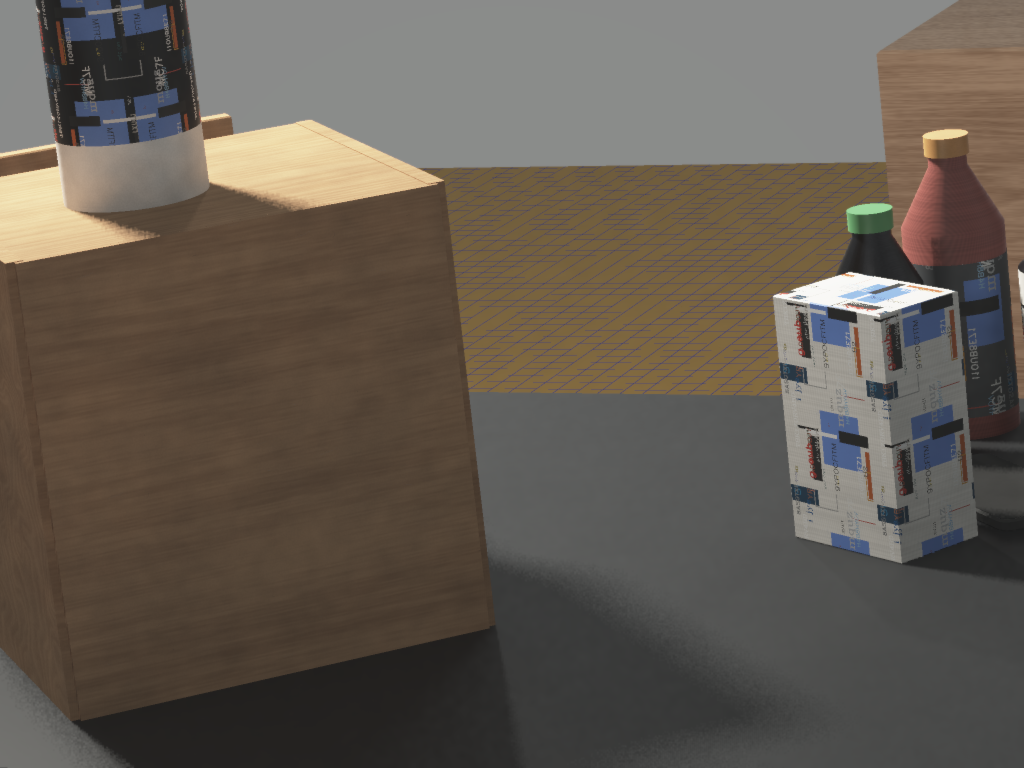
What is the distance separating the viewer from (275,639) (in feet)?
8.006

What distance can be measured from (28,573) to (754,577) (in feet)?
1.454

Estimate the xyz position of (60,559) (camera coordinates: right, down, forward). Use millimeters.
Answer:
(-260, 101, 2381)

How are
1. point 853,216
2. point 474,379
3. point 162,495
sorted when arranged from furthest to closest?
1. point 474,379
2. point 853,216
3. point 162,495

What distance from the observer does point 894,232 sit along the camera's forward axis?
17.062ft

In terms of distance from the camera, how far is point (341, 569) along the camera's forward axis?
244.6cm

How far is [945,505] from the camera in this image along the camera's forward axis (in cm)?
253.7

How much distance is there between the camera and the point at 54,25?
242.4 cm

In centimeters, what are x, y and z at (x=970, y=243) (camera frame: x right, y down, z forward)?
(30.3, -9.3, 273.1)

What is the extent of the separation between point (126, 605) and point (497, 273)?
4.641 meters

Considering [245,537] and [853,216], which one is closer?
[245,537]

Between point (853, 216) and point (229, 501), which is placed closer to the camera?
point (229, 501)

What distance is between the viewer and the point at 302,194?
7.978 feet

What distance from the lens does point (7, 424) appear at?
2413 mm

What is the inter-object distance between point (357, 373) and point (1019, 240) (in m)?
2.810

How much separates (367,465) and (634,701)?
22.8 centimetres

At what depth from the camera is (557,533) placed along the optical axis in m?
2.661
